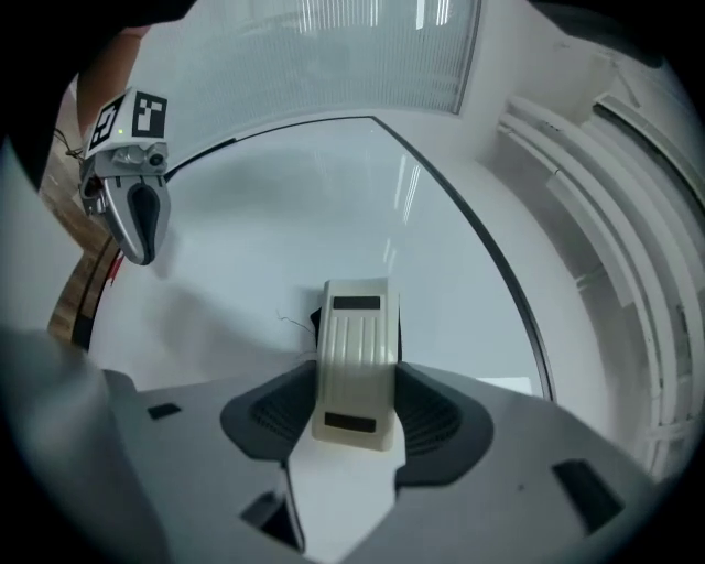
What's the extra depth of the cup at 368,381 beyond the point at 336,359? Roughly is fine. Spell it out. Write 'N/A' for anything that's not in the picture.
N/A

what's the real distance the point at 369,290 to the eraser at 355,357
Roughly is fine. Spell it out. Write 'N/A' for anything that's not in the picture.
four centimetres

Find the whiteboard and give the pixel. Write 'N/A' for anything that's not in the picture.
275,220

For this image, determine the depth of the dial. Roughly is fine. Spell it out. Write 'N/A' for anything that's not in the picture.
N/A

